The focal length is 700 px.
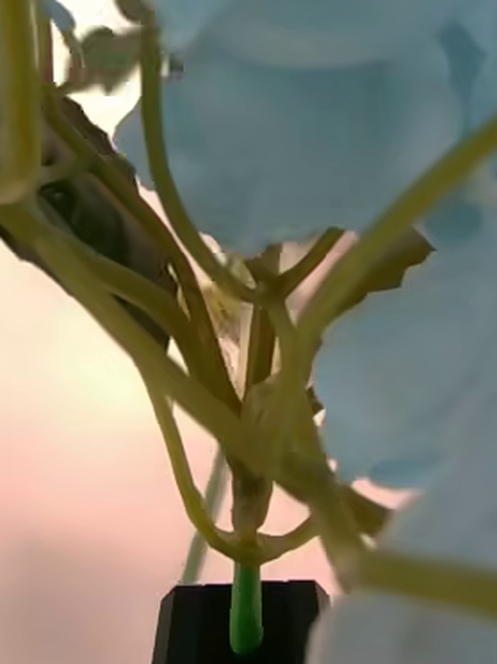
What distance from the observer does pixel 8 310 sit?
1.799 ft

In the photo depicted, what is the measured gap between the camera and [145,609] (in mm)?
403

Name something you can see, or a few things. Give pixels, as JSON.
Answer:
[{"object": "green stem", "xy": [246, 609]}]

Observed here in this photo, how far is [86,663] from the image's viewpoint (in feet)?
1.364

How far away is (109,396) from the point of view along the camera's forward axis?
45.9 centimetres

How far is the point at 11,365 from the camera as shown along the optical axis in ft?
1.728

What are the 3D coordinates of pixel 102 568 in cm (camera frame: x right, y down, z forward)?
(-8.6, 13.8, 42.7)

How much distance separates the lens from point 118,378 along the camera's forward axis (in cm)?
45.9

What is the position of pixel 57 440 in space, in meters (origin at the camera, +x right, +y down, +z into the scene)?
(-0.128, 0.072, 0.477)

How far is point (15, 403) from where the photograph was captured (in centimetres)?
51.2

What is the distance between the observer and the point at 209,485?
39.5 cm
